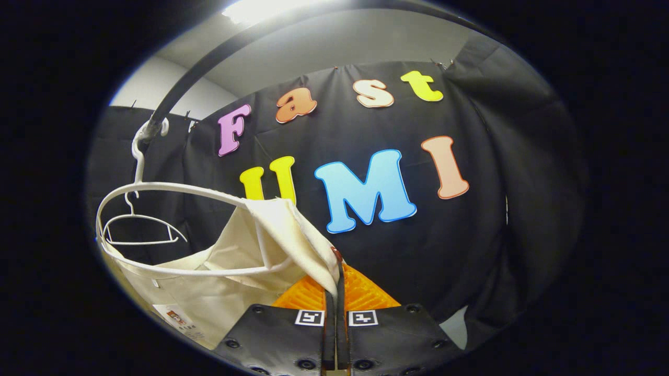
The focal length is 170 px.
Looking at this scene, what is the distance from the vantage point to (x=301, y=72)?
5.471 ft

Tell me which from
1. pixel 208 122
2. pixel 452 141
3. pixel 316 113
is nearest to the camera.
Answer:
pixel 452 141

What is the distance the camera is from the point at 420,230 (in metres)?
0.601

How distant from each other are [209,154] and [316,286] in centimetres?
109.0

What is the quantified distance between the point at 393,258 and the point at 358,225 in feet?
0.735

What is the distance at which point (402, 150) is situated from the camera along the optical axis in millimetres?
631

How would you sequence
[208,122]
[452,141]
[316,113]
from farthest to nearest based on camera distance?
[208,122], [316,113], [452,141]

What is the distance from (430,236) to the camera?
1.951 ft

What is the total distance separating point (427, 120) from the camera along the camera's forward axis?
2.043ft

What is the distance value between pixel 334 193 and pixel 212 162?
0.773 m

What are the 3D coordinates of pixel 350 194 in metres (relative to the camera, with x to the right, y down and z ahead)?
(0.057, 0.011, 0.648)

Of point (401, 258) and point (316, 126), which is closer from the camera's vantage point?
point (401, 258)

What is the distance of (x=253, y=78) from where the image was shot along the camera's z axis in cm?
156.0

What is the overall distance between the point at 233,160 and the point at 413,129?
90.7cm

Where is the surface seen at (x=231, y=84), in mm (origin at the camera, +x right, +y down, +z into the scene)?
(-1500, -1749, 1544)

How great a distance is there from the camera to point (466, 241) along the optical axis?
1.862 feet

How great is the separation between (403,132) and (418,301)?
936 mm

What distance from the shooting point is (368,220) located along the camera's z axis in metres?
0.631

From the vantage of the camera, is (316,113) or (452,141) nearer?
(452,141)

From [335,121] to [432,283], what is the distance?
979 millimetres

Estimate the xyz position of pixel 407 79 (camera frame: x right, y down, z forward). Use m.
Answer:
(0.391, -0.705, 0.652)

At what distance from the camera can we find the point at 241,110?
0.776m

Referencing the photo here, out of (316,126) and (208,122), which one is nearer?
(316,126)
